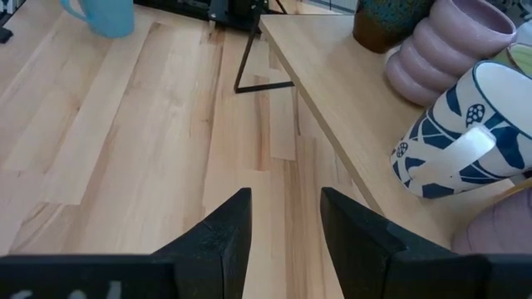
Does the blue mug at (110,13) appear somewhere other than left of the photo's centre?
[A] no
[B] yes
A
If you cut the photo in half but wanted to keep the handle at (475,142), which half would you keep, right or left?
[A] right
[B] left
A
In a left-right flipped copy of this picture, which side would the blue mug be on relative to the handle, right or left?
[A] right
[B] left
A
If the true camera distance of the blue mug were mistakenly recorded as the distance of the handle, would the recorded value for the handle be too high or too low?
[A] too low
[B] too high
B
